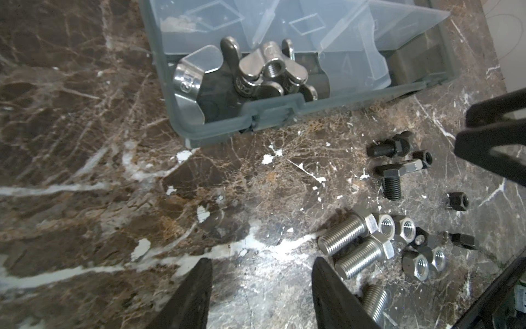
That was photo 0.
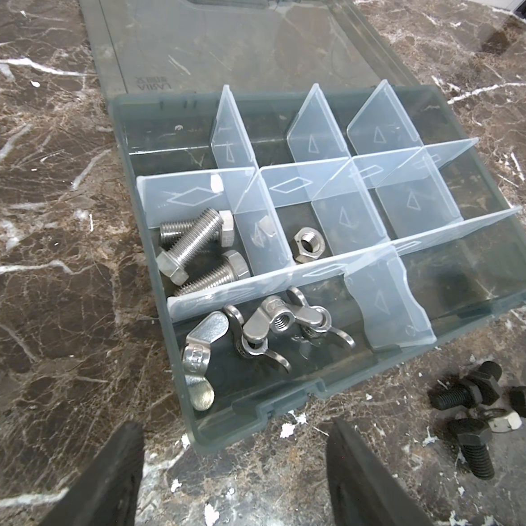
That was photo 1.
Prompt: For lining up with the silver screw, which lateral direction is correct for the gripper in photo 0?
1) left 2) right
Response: 2

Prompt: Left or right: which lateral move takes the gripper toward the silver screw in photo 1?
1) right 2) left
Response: 2

